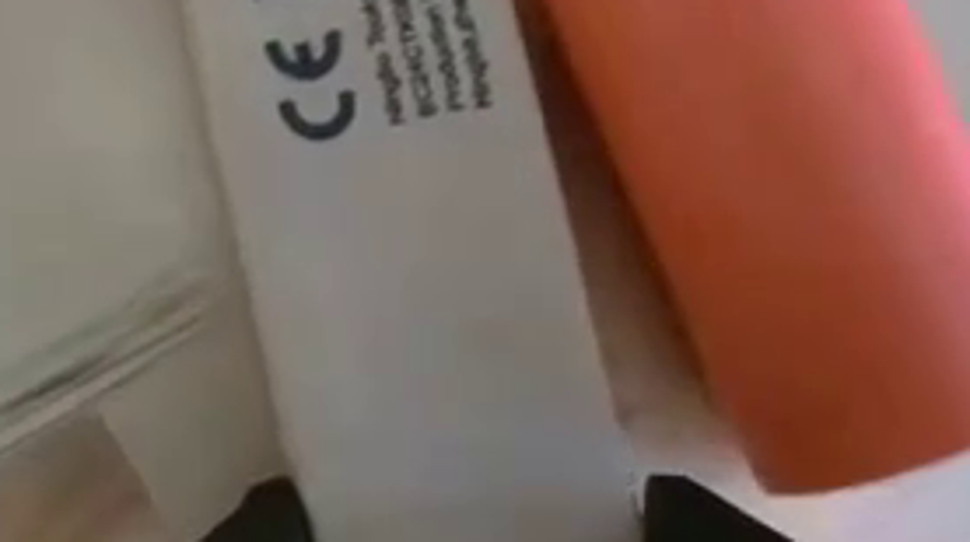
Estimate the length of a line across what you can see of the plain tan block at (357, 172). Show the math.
Real span ≈ 3.1 cm
Opposite edges: (225, 203), (546, 128)
Span in pixels = √((546 - 225)² + (203 - 128)²) = 330 px
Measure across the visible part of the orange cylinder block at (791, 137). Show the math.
Real span ≈ 3.0 cm
Opposite edges: (636, 209), (941, 68)
Span in pixels = √((941 - 636)² + (209 - 68)²) = 336 px
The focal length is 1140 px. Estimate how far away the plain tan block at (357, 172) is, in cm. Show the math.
Depth = focal length · real span / span in pixels = 1140 · 3.1 / 330 = 10.7 cm
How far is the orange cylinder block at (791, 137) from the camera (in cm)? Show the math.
Depth = focal length · real span / span in pixels = 1140 · 3.0 / 336 = 10.2 cm
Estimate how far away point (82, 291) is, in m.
0.112
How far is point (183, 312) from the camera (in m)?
0.113
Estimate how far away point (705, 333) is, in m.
0.110
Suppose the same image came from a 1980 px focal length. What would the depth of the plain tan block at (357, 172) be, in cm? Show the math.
Depth = focal length · real span / span in pixels = 1980 · 3.1 / 330 = 18.6 cm
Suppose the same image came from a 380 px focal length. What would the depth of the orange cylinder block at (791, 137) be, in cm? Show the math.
Depth = focal length · real span / span in pixels = 380 · 3.0 / 336 = 3.4 cm
